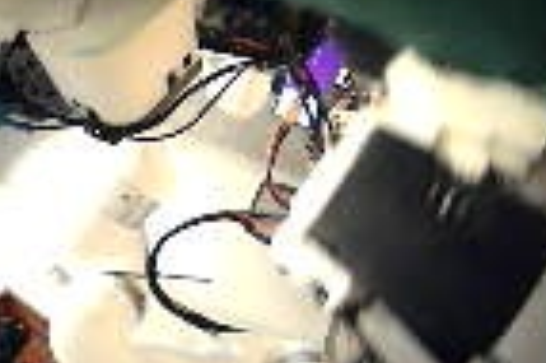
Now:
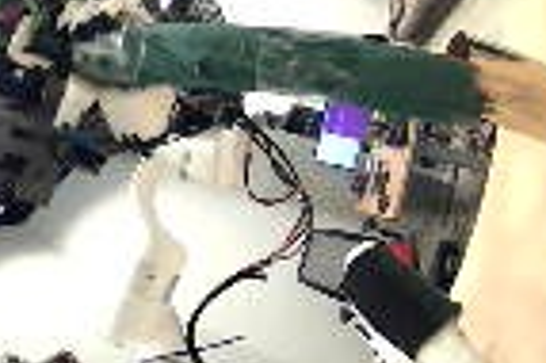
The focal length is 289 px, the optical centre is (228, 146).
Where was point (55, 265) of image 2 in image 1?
[1, 199]
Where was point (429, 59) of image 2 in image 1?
moved
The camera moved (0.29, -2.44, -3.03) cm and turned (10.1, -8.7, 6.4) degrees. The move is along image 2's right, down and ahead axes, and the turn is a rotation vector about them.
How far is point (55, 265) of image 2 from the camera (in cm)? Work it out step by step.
Match in image 1: (1, 199)
Lens distortion: too large to triangulate
Estimated depth ≈ 201.3 cm
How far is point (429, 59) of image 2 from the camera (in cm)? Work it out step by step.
Match in image 1: it moved, so can't triangulate
Estimated depth ≈ 12.5 cm
